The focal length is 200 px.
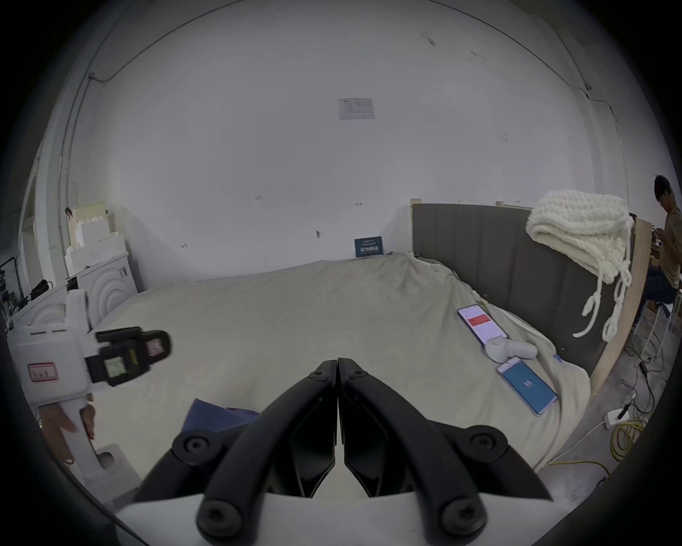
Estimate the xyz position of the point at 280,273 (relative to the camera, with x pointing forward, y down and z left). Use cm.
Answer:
(111.9, -0.3, 34.8)

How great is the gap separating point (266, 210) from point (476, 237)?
44.16 inches

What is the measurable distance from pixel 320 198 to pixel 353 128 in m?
0.50

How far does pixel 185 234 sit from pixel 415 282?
4.861 ft

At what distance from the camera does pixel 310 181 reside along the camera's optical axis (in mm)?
1133

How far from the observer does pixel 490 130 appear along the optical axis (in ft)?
3.46

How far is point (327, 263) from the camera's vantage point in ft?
3.90

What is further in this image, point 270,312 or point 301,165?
point 301,165

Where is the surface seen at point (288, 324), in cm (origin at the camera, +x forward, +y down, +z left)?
(59.9, 15.7, 16.3)

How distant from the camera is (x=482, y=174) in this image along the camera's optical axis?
1175 mm

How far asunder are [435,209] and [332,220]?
24.38 inches

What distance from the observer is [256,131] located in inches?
39.04

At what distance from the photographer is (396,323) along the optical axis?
537 millimetres

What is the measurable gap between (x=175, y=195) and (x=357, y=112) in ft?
4.47

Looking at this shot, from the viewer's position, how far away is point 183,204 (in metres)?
1.07

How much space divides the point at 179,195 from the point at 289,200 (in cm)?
83.0

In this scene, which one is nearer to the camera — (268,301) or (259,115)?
(268,301)

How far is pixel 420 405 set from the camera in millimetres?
295

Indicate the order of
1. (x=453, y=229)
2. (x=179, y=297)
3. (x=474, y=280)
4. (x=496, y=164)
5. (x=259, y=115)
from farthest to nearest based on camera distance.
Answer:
(x=496, y=164) → (x=259, y=115) → (x=179, y=297) → (x=453, y=229) → (x=474, y=280)

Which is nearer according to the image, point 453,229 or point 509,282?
point 509,282

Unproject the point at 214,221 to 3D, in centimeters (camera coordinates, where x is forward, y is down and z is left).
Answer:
(114.3, -34.7, 83.9)

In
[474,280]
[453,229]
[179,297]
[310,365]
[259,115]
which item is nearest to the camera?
[310,365]

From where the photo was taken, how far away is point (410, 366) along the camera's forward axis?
388mm
